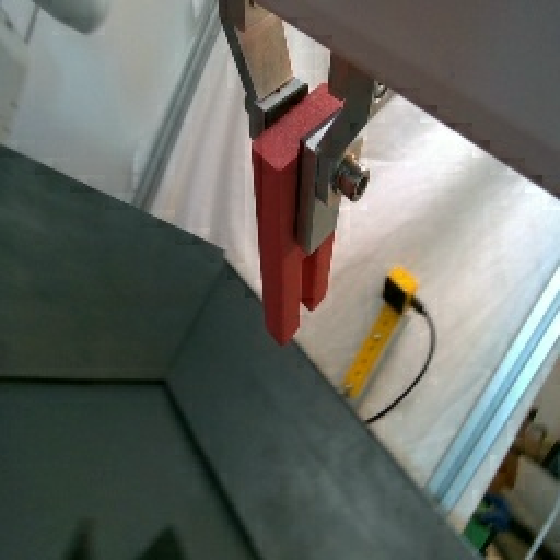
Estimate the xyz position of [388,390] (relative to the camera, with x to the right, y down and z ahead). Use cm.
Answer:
(19.9, 14.0, 59.1)

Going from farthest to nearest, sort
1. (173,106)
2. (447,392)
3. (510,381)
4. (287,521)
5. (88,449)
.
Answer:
(173,106), (447,392), (510,381), (287,521), (88,449)

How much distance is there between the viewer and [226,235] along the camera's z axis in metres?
0.824

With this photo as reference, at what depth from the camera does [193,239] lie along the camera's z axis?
64.1 cm

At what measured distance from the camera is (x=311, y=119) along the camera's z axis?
0.130 m

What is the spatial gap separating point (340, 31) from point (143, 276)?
51.4 centimetres

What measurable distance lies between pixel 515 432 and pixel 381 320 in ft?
0.721

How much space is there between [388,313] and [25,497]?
19.67 inches

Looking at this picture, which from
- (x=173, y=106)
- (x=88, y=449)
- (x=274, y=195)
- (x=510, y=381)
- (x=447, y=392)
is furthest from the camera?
(x=173, y=106)

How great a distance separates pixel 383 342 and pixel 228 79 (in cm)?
67.9

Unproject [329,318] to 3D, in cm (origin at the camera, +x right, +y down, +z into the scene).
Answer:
(10.6, 5.1, 65.1)

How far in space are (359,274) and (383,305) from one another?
0.277 ft

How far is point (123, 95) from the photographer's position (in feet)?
3.115

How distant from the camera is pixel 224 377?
556 millimetres

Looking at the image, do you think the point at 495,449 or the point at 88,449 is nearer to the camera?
the point at 88,449

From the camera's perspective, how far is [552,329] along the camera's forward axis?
0.467 meters

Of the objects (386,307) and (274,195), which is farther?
(386,307)

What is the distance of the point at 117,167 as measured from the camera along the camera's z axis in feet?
3.331

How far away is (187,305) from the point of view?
61.2cm

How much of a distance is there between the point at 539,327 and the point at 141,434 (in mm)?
562

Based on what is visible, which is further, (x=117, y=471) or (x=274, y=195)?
(x=117, y=471)

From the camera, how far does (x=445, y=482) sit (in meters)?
0.491

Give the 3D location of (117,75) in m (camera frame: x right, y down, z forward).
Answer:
(-0.423, -0.420, 0.918)
